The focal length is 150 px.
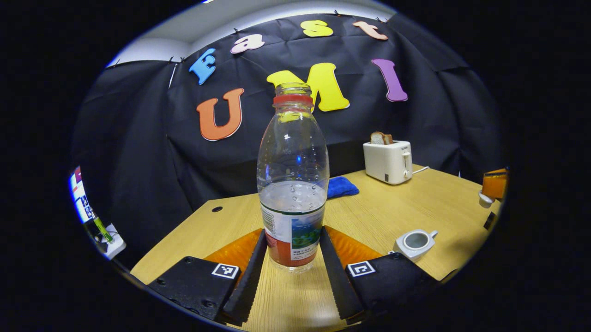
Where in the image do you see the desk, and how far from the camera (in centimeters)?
[406,207], 29.0 centimeters

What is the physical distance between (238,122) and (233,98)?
0.151 meters

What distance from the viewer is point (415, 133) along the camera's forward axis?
0.535m

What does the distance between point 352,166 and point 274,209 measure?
60.5 cm

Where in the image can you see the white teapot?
(414, 243)

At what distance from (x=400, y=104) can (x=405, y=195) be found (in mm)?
494

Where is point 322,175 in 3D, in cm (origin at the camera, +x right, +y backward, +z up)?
(2.1, -10.5, -0.6)

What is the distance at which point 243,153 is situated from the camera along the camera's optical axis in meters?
0.636

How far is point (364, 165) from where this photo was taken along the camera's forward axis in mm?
635

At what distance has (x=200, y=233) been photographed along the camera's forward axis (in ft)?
1.150

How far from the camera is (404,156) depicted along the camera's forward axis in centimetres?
37.5

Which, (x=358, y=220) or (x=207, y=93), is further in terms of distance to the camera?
(x=207, y=93)

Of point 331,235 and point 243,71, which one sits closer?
point 331,235

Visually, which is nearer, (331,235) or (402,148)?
(331,235)

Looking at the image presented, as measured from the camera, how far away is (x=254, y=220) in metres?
0.411

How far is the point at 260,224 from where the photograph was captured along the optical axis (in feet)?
1.270

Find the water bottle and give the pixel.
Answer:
(292,184)

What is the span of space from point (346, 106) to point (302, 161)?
1.949 feet

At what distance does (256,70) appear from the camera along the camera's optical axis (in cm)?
57.2

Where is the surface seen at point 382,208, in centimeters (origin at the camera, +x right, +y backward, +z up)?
(23.6, -32.9, -12.3)
